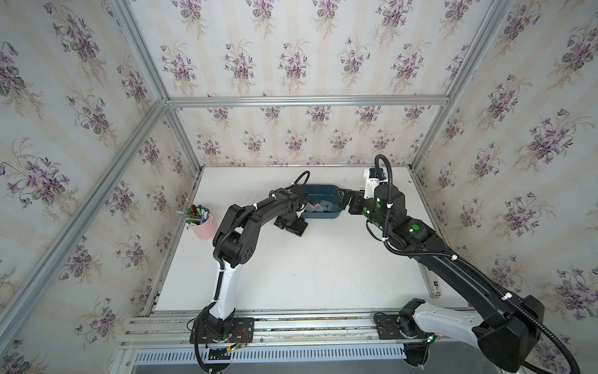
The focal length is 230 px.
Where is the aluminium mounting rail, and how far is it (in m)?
(165, 329), 0.751 m
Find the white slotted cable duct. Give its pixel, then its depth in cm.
(143, 357), 69.5 cm
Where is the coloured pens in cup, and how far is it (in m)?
(195, 215), 0.902 m
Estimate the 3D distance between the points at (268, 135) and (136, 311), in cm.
86.5
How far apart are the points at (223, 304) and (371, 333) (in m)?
0.478
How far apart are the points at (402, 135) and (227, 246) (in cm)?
97.5
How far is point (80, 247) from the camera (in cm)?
59.9
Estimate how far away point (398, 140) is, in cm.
115.4
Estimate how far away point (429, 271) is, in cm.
82.6
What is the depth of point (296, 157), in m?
1.223
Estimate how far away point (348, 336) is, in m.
0.734
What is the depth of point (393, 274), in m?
0.864
